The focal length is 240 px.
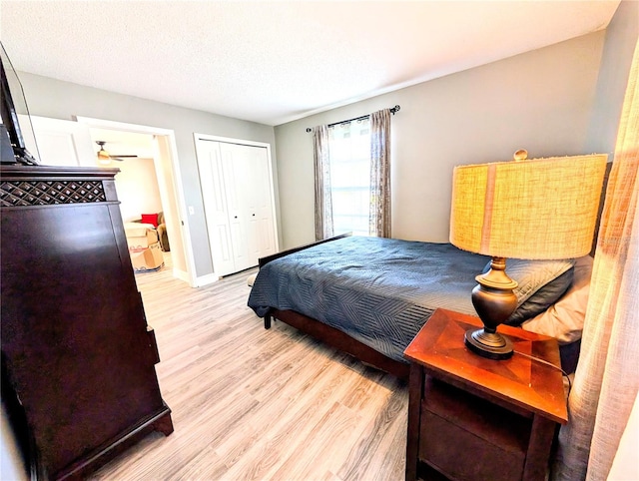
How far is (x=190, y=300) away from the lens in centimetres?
306

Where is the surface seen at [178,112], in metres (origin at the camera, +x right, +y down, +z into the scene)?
(-1.85, -1.68, 3.15)

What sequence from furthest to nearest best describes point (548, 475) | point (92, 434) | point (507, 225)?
point (92, 434), point (548, 475), point (507, 225)

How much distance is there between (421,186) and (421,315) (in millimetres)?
2105

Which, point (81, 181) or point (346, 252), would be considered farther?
point (346, 252)

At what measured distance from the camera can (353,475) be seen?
3.65ft

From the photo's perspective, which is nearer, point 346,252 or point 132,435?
point 132,435

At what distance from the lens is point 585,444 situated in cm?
72

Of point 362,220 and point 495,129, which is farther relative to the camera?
point 362,220

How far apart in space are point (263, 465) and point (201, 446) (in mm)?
367

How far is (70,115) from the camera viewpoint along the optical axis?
7.88 ft

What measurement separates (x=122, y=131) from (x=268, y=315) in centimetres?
272

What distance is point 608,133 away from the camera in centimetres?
170

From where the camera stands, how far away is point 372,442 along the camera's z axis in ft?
4.11

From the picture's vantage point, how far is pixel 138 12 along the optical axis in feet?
5.01

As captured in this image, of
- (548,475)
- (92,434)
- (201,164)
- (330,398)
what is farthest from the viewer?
(201,164)

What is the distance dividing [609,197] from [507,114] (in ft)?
7.51

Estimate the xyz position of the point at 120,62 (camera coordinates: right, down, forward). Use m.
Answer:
(-1.71, -1.53, 2.07)

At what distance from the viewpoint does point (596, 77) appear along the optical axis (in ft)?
6.56

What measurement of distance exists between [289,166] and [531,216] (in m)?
4.00

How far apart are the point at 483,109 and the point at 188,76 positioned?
3.02 m

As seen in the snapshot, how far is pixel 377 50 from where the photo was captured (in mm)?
2086

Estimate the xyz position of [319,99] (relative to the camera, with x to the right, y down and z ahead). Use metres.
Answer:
(-0.01, -1.83, 3.13)
